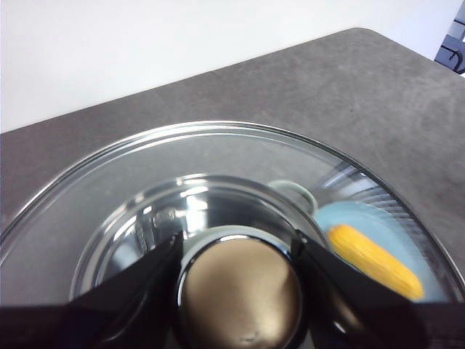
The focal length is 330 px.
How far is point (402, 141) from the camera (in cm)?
66.0
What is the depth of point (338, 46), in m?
0.932
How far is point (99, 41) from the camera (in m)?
0.625
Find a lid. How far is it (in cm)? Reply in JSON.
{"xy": [162, 182], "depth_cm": 19.7}
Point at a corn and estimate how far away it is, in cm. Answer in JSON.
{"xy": [367, 256], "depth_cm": 45.5}
